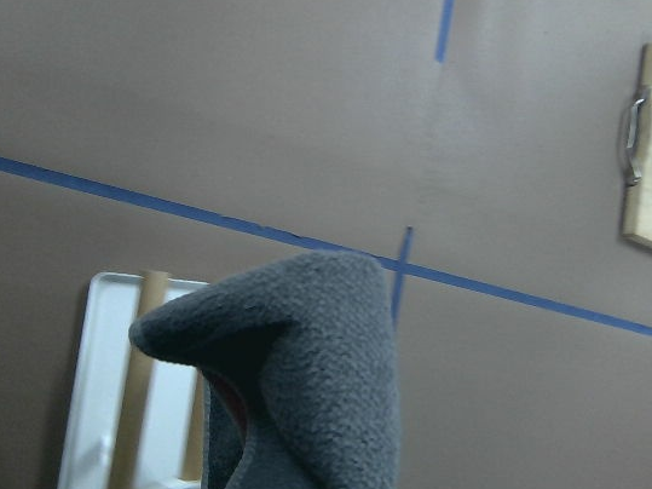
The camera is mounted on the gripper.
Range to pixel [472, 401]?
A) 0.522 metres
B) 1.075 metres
A
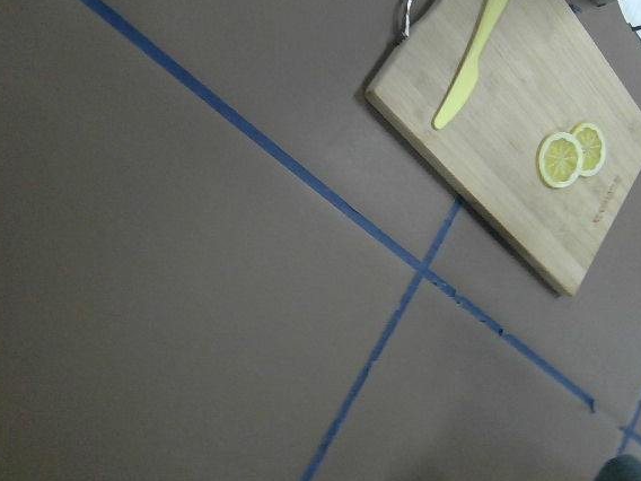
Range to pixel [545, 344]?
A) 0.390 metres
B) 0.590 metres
B
